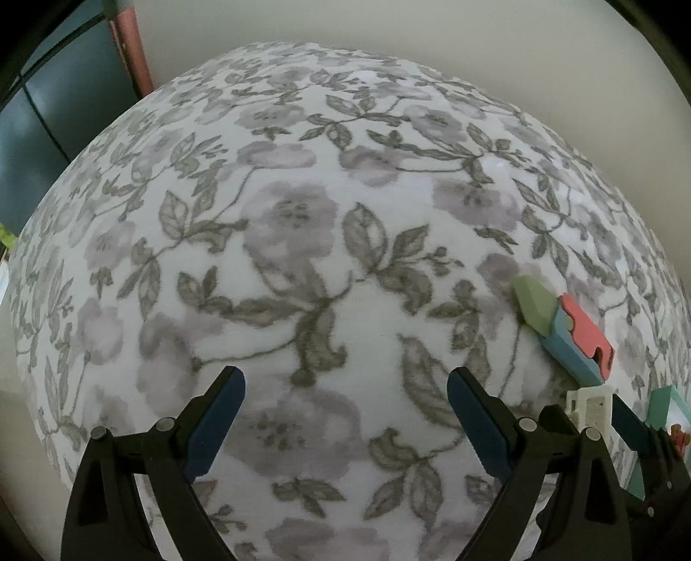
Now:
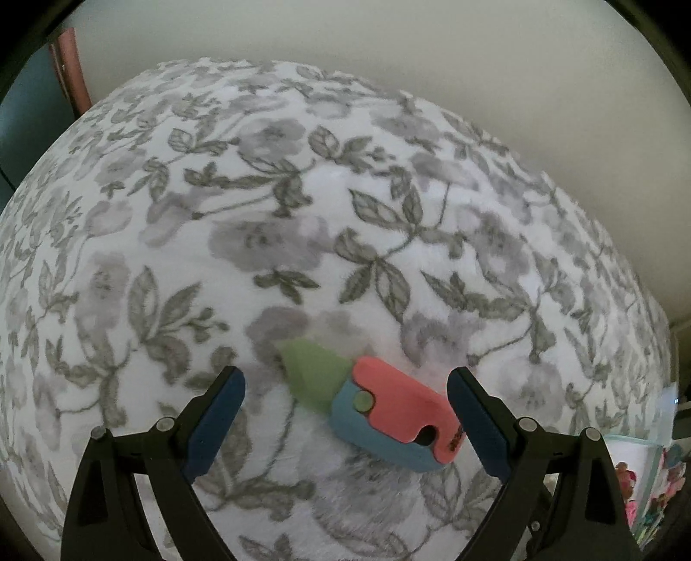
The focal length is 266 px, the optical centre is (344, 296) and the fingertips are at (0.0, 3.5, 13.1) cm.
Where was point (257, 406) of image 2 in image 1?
[494, 333]
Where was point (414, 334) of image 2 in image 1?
[573, 288]
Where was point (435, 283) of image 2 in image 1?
[577, 255]
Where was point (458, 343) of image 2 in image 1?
[593, 299]
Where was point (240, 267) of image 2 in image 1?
[460, 219]
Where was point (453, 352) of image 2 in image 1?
[592, 305]
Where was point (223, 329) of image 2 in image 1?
[460, 266]
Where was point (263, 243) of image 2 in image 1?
[478, 203]
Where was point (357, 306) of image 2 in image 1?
[542, 262]
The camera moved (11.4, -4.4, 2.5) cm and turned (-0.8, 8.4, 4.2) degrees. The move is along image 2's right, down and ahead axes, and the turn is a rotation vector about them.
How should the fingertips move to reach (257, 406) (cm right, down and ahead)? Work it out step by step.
Match in image 1: (494, 333)
Lens distortion: too large to triangulate
Depth ≈ 12.5 cm
Right of the camera ≈ -4.5 cm
Down from the camera ≈ 5.7 cm
From the fingertips = (right, down, depth) - fingertips = (-4.5, 5.7, 12.5) - (0.0, 3.5, 13.1) = (-4.5, 2.2, -0.6) cm
Between the fingers? no
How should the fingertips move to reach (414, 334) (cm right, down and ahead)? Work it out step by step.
Match in image 1: (573, 288)
Lens distortion: too large to triangulate
Depth ≈ 15.0 cm
Right of the camera ≈ 4.1 cm
Down from the camera ≈ 2.2 cm
From the fingertips = (right, down, depth) - fingertips = (4.1, 2.2, 15.0) - (0.0, 3.5, 13.1) = (4.1, -1.3, 1.9) cm
Between the fingers? no
